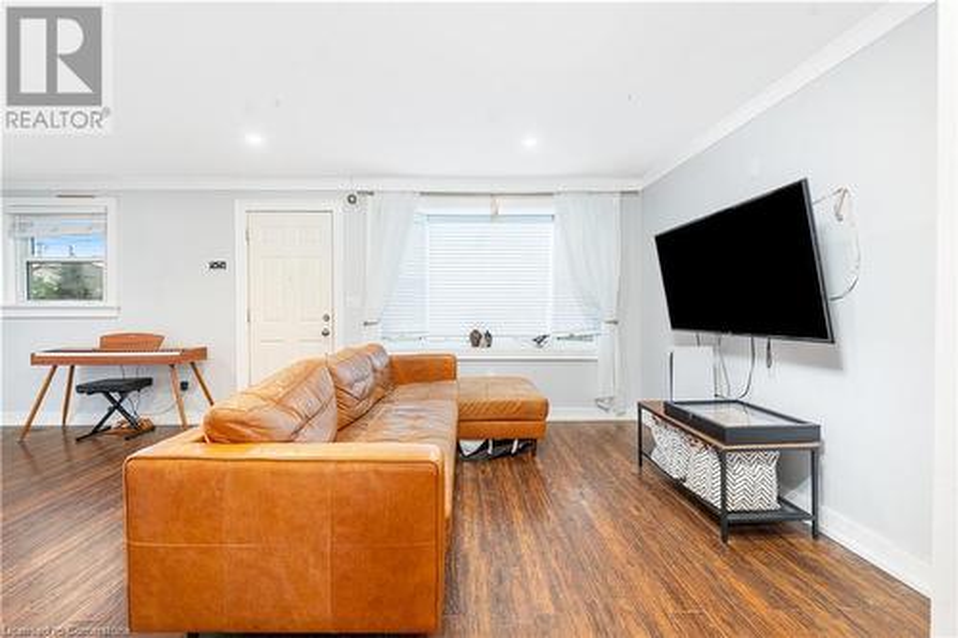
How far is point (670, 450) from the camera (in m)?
2.844
